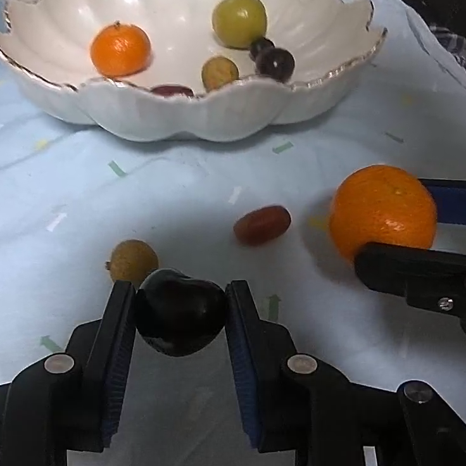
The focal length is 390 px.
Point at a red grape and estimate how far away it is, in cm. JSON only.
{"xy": [261, 225], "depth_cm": 18.6}
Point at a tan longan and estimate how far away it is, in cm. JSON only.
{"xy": [131, 261], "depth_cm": 16.6}
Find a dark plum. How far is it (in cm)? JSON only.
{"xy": [182, 316], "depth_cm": 10.8}
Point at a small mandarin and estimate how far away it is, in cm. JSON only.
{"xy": [120, 49], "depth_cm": 27.1}
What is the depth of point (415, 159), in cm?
22.6
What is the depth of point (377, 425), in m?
0.061
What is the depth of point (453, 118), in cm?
26.0
